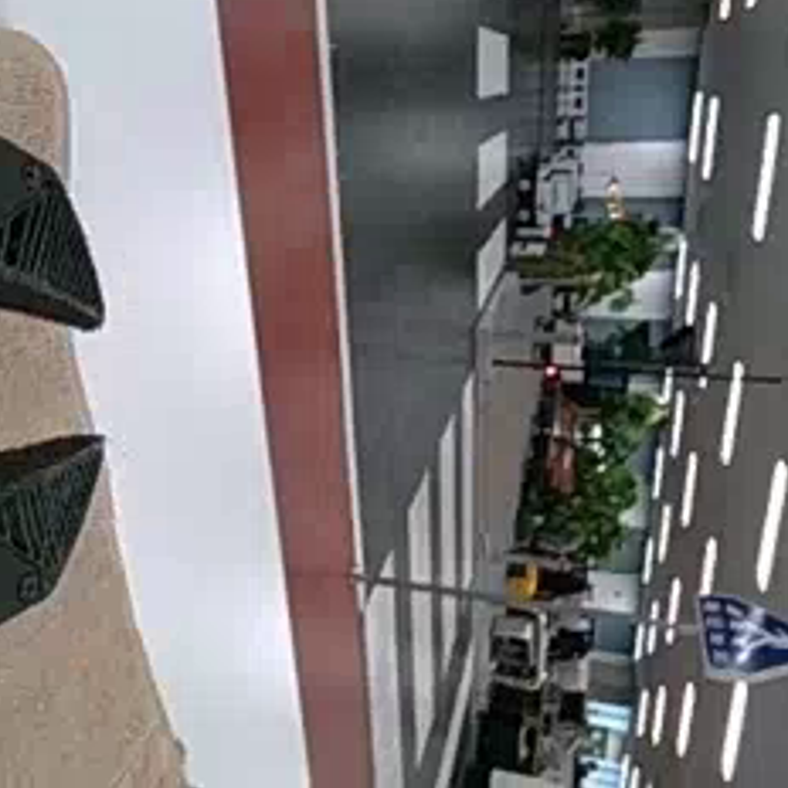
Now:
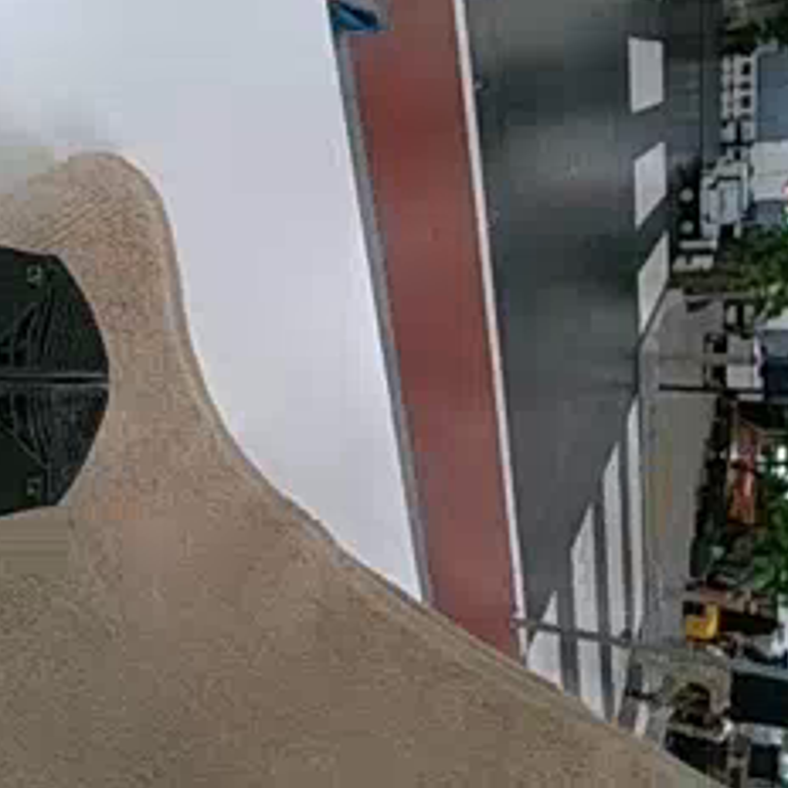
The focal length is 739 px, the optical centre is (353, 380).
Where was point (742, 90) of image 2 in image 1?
[575, 92]
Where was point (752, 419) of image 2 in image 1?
[573, 399]
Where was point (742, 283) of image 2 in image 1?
[568, 270]
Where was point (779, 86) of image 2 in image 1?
[607, 93]
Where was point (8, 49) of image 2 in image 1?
out of view
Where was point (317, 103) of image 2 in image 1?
out of view
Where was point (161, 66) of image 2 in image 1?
out of view
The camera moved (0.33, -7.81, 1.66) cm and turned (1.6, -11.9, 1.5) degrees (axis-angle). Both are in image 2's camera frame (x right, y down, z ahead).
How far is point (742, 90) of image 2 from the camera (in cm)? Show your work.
In image 1: (575, 92)
Lens distortion: small
Without the rotation = (575, 92) rotated by (-1.6, 11.9, -1.5) degrees = (744, 83)
Disparity in y = 83 - 90 = -7 px, too small to triangulate
Estimated depth ~ 764.9 cm
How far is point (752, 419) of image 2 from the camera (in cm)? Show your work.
In image 1: (573, 399)
Lens distortion: small
Without the rotation = (573, 399) rotated by (-1.6, 11.9, -1.5) degrees = (755, 414)
Disparity in y = 414 - 419 = -5 px, too small to triangulate
Estimated depth ~ 760.1 cm
